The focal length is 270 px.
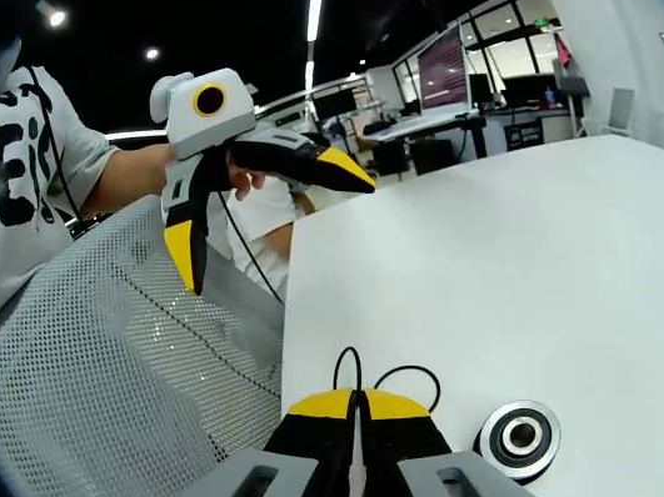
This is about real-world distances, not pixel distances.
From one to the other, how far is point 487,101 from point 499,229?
2416mm

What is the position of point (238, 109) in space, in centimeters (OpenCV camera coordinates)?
(-8.2, -11.8, 19.3)

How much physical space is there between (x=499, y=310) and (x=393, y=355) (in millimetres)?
87

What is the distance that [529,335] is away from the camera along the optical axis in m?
0.13

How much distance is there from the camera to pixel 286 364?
200mm

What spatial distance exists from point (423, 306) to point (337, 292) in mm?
92

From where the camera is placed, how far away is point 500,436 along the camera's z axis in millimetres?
78

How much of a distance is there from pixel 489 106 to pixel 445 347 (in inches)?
100.33

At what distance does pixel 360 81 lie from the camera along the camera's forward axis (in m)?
4.13

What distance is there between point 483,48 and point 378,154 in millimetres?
2316

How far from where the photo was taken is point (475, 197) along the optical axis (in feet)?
1.12

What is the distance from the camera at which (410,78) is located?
3837 millimetres

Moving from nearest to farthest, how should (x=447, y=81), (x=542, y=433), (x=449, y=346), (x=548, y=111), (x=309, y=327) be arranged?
(x=542, y=433) → (x=449, y=346) → (x=309, y=327) → (x=447, y=81) → (x=548, y=111)

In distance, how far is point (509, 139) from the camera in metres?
1.45

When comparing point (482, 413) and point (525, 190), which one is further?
point (525, 190)

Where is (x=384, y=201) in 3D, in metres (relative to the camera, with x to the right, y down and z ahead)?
(0.091, -0.082, 0.450)

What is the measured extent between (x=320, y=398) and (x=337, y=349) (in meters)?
0.11

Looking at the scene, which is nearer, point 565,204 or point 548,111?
point 565,204

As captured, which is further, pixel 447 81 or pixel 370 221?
pixel 447 81

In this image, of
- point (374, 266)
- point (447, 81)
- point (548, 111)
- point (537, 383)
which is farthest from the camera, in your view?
point (548, 111)

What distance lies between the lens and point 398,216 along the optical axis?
37.5 cm

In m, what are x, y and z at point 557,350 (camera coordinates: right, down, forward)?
(0.140, 0.064, 0.112)

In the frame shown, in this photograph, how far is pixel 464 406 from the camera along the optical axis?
0.381ft
